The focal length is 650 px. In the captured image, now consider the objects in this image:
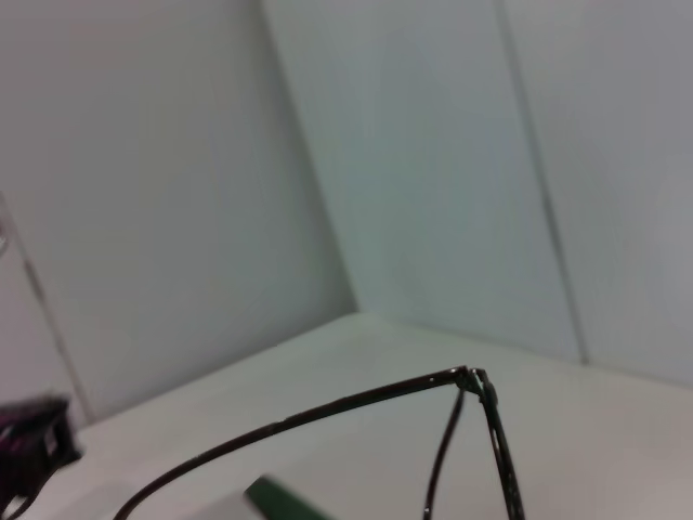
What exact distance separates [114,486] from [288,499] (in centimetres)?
22.1

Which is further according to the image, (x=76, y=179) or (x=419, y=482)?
(x=76, y=179)

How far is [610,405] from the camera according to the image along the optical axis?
54.5 cm

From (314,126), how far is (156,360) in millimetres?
367

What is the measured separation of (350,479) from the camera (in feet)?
1.79

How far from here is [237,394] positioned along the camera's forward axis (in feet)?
2.62

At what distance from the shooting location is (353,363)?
798mm

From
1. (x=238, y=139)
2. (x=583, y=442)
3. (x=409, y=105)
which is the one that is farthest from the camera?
(x=238, y=139)

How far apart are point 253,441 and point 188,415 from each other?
0.506 ft

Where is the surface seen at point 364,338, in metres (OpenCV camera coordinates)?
(0.014, 0.103, 0.874)

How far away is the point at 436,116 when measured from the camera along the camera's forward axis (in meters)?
0.66

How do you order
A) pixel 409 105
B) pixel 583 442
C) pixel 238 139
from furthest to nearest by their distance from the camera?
pixel 238 139
pixel 409 105
pixel 583 442

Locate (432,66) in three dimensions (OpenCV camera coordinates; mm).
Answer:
(76, -188, 634)

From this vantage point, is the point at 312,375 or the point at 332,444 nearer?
the point at 332,444

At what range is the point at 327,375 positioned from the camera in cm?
78.1

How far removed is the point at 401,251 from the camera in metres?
0.81

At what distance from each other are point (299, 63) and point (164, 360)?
1.372 ft

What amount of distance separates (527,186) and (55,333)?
0.56m

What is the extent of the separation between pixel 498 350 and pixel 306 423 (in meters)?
0.22

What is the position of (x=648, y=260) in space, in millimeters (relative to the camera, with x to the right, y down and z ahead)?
(217, -1, 487)

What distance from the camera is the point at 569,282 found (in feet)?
1.88

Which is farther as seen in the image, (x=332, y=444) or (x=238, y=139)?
(x=238, y=139)

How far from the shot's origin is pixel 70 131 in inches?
30.13
